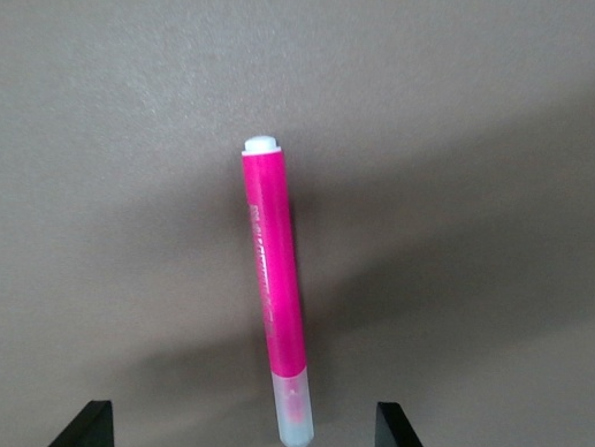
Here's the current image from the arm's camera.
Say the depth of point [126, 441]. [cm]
19.2
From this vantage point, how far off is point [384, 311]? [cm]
18.9
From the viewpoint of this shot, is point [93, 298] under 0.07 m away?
no
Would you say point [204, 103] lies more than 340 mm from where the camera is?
no
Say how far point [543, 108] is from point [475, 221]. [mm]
48
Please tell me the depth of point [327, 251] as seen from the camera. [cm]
18.2
